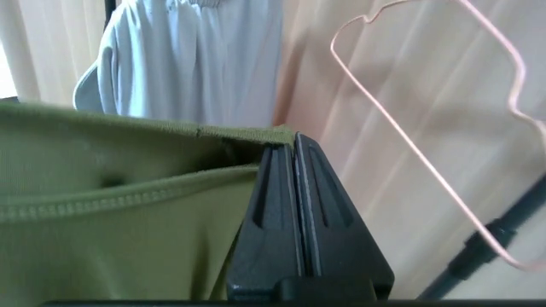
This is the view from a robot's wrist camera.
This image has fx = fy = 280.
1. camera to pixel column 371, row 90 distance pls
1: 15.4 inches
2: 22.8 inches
2
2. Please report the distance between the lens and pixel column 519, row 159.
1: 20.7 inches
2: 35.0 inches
1
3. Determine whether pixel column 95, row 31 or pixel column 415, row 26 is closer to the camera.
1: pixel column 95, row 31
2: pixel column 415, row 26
2
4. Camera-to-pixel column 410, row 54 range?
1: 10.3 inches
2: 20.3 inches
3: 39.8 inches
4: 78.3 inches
2
